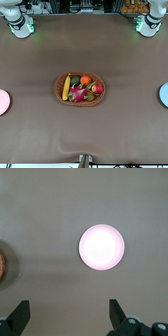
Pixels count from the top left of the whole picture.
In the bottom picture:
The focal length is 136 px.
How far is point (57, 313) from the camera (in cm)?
64.3
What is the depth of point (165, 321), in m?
0.630
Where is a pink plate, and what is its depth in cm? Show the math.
Position in the image: (101, 247)
Edge pixels: (78, 247), (124, 247)
Span in the image = 124 - 78 = 46 px
Physical span: about 19.9 cm
Depth = focal length * physical span / span in the image = 136 * 19.9 / 46 = 58.8 cm
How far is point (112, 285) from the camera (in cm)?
62.5
